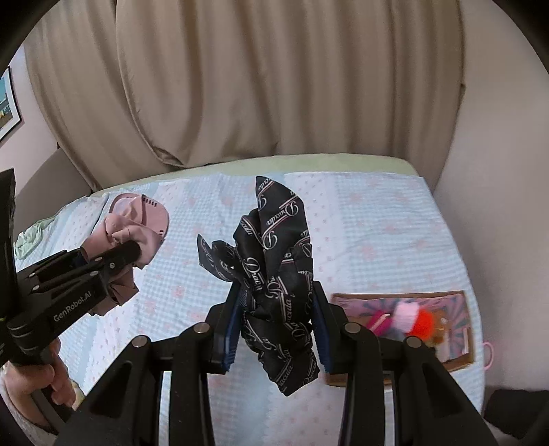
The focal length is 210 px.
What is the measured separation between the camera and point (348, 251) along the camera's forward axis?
52.9 centimetres

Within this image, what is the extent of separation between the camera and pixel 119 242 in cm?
15.3

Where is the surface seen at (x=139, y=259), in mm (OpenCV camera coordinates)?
(-118, 22, 156)

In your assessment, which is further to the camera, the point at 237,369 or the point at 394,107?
the point at 394,107

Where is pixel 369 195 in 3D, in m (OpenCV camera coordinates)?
(0.308, -0.128, 0.638)

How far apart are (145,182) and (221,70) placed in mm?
658

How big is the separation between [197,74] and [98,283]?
0.827 m

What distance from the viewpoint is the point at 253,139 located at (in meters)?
0.844

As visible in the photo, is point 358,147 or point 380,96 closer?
point 380,96

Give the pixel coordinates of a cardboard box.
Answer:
(459,364)

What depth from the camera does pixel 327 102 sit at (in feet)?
2.236

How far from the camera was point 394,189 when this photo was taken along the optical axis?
637 millimetres

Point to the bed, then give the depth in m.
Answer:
(377, 234), 0.545 m

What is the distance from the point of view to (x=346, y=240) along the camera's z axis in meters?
0.549

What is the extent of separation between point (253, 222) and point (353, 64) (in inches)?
31.39

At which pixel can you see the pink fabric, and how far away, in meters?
(137,219), 0.174 meters

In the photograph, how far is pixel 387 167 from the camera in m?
0.724

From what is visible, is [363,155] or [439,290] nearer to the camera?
[439,290]

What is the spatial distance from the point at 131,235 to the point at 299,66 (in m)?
0.771

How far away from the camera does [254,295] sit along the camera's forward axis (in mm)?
102
